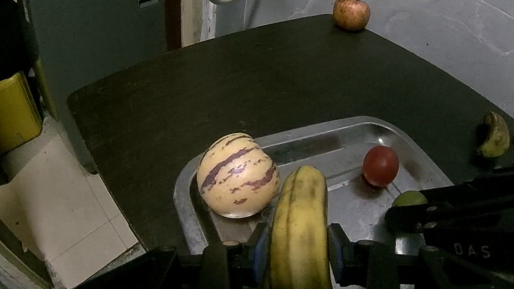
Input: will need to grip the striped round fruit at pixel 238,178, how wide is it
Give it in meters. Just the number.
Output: 0.045
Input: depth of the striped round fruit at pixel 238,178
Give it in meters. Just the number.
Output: 0.159
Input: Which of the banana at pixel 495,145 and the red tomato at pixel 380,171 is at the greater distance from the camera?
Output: banana
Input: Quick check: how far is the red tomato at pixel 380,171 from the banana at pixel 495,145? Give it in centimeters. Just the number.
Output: 16.3
